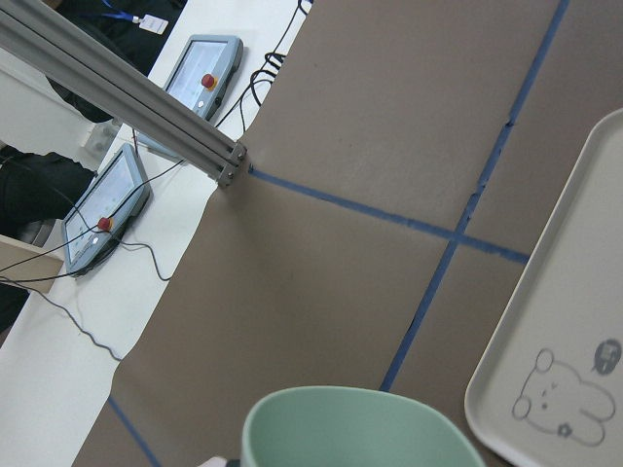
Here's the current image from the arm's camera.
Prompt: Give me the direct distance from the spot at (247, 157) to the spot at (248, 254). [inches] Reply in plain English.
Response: The spot at (248, 254) lies at a distance from the spot at (247, 157) of about 6.6 in.

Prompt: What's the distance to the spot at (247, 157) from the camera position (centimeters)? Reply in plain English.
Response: Along the camera's viewing axis, the spot at (247, 157) is 70.1 cm out.

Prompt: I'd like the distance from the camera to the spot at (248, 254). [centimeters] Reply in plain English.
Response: The estimated depth of the spot at (248, 254) from the camera is 62.4 cm.

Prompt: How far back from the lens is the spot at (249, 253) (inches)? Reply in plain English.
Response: The spot at (249, 253) appears at a camera distance of 24.5 in.

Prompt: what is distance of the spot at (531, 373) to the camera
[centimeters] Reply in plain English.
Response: The camera sees the spot at (531, 373) at a depth of 37.1 cm.

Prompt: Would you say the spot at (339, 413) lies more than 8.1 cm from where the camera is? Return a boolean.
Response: True

